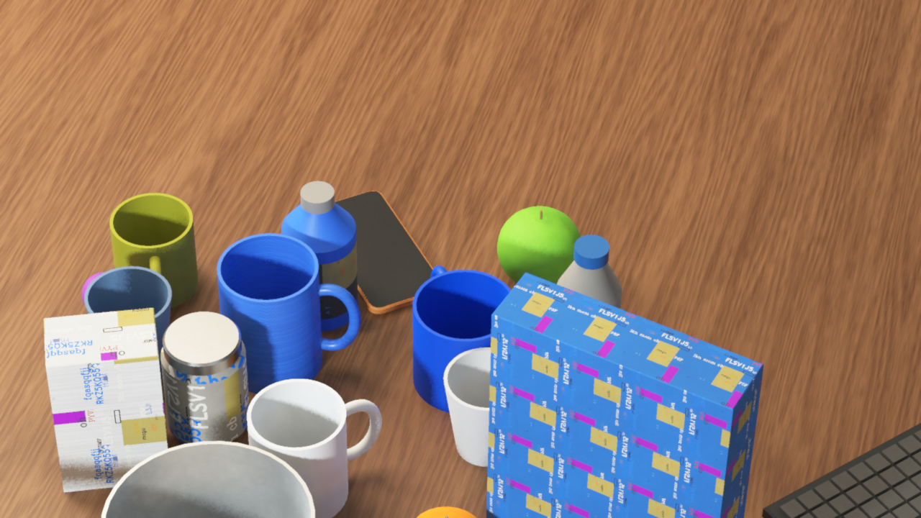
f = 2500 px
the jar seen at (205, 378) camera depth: 2.12 m
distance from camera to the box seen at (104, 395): 2.06 m
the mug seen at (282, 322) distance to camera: 2.17 m
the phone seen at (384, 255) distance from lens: 2.35 m
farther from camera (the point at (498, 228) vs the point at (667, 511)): the point at (498, 228)
